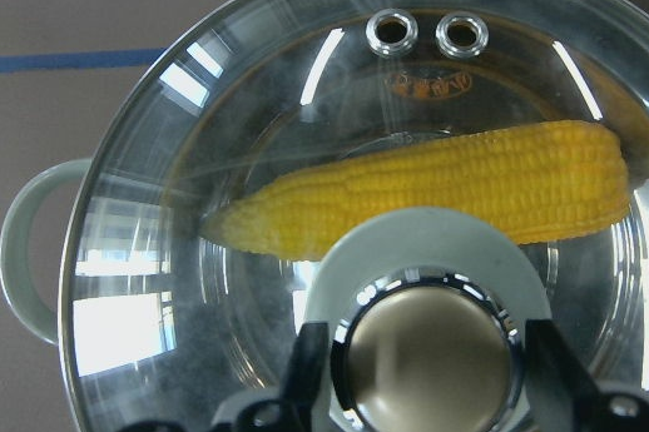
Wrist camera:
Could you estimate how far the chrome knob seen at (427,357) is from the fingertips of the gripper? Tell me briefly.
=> Approximately 0.021 meters.
